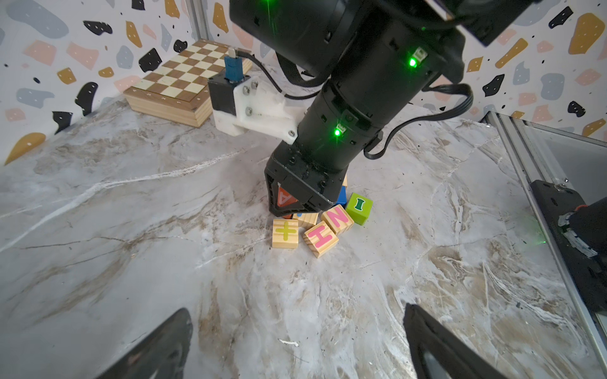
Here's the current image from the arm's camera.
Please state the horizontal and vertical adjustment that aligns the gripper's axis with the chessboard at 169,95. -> 0.205 metres to the left, then 0.070 metres up
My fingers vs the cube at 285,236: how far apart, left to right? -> 0.016 metres to the left
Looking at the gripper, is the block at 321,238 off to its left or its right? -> right
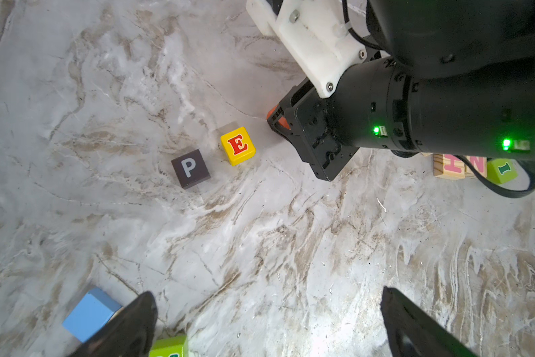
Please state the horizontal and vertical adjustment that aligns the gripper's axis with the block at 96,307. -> 0.151 metres to the left, then 0.098 metres down
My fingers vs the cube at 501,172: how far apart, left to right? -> 0.290 metres to the right
